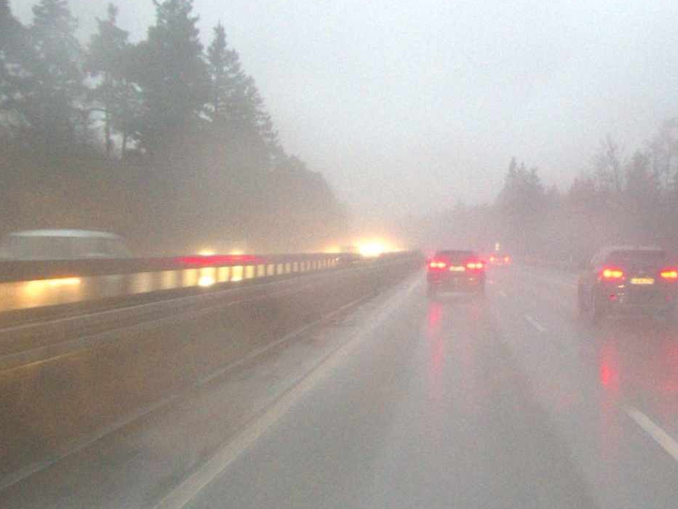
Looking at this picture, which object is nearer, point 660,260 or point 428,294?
point 660,260

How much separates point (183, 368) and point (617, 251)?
13999mm

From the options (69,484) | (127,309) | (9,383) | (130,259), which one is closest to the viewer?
(69,484)

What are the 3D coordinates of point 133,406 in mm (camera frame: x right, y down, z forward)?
(-1806, 1285, 10820)

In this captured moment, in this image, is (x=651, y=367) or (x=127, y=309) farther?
(x=651, y=367)

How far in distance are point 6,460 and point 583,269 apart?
18257 millimetres

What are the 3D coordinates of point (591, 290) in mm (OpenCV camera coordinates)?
(5194, 715, 23968)

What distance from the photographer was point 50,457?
324 inches

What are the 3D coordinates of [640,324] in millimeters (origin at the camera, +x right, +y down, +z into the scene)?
(6182, 1379, 23791)

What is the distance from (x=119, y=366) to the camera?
13136 millimetres

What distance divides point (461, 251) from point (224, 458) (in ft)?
91.2

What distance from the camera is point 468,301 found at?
36276mm

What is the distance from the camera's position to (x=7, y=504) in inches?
283

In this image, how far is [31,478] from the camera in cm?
775

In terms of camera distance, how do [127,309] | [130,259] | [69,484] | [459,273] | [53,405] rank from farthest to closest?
[459,273] > [130,259] > [127,309] > [53,405] > [69,484]

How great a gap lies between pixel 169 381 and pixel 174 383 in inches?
6.7

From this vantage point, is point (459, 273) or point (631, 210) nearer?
point (631, 210)

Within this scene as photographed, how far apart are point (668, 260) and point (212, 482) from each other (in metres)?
17.5

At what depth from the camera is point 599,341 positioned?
23.9m

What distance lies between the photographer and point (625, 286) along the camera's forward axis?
23930 millimetres

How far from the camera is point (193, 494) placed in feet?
25.6

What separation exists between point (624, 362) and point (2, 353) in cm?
1621

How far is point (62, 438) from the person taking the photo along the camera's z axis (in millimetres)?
8683
